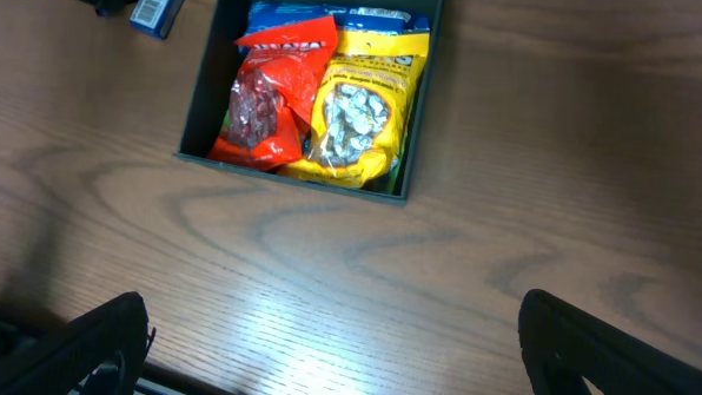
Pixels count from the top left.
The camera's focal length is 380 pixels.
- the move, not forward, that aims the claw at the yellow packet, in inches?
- 1.3 inches right, 0.5 inches up
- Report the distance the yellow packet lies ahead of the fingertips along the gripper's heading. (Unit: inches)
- 10.0 inches
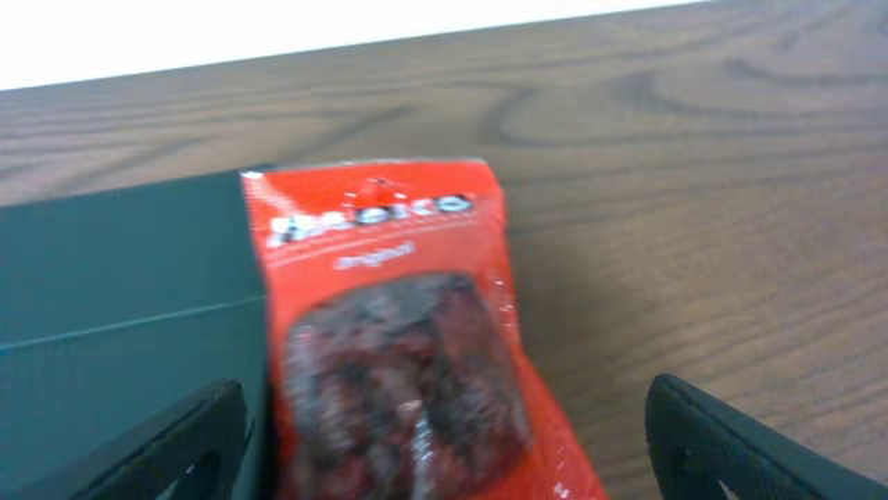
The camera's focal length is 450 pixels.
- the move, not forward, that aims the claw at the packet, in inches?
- 0.2 inches left, 1.6 inches down
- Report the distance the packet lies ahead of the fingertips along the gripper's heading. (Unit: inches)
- 1.5 inches
